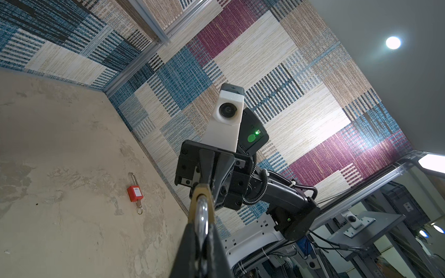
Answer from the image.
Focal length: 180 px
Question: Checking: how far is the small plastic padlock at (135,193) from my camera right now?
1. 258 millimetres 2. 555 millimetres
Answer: 2

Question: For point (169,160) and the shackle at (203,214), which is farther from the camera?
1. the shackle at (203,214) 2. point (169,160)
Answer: 2

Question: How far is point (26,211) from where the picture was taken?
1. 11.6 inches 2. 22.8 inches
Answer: 1

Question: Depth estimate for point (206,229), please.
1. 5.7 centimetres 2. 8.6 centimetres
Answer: 2

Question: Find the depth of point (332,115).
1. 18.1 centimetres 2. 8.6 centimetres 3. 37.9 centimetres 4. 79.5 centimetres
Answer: 4

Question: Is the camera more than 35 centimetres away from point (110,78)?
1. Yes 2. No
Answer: 1

